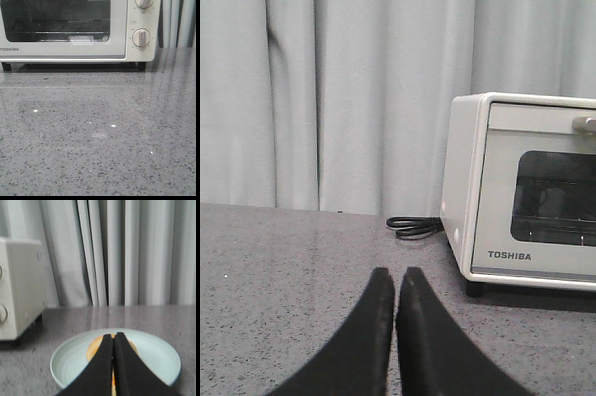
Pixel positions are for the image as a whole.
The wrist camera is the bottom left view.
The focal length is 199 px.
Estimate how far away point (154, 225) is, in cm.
66.2
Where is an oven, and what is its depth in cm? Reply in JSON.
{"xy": [19, 281], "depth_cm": 38.3}
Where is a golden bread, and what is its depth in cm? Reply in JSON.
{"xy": [92, 349], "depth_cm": 31.8}
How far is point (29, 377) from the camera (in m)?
0.308
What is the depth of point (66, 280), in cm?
69.9
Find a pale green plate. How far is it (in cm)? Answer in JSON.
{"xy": [154, 357], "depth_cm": 34.7}
